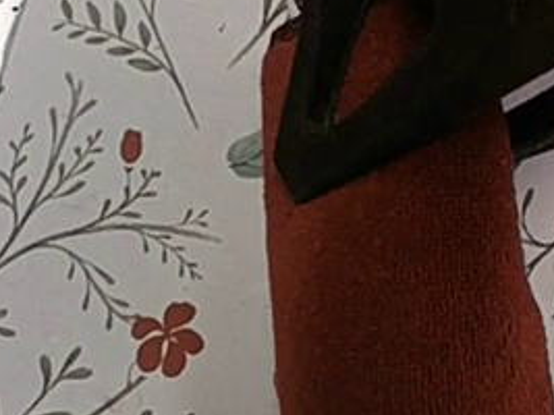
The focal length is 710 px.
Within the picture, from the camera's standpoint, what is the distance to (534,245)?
20.6 centimetres

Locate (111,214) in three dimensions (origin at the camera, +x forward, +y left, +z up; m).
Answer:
(0.171, 0.041, -0.002)

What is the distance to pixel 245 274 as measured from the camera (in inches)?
7.08

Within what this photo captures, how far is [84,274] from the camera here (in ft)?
0.552

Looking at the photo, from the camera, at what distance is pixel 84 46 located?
17.2 centimetres

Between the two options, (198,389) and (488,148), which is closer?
(488,148)

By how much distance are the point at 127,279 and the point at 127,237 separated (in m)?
0.010

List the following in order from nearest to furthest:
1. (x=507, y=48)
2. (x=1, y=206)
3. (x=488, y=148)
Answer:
1. (x=507, y=48)
2. (x=488, y=148)
3. (x=1, y=206)

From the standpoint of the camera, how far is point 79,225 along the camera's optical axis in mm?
169

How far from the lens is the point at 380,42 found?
0.143 m

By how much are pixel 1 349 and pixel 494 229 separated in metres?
0.117

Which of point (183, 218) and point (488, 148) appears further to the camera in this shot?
point (183, 218)

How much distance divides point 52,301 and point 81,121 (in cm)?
4.5

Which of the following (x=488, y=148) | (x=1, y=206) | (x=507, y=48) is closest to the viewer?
(x=507, y=48)

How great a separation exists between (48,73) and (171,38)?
0.108 ft

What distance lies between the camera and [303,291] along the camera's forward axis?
0.473ft

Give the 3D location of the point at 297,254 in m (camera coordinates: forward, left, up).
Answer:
(0.148, -0.004, -0.010)

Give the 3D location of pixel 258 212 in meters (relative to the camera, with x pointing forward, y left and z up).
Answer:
(0.182, 0.005, -0.001)

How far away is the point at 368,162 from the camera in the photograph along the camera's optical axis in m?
0.135

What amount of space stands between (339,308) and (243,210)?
0.053m

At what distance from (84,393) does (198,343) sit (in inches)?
1.23

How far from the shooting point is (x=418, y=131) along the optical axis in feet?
0.406
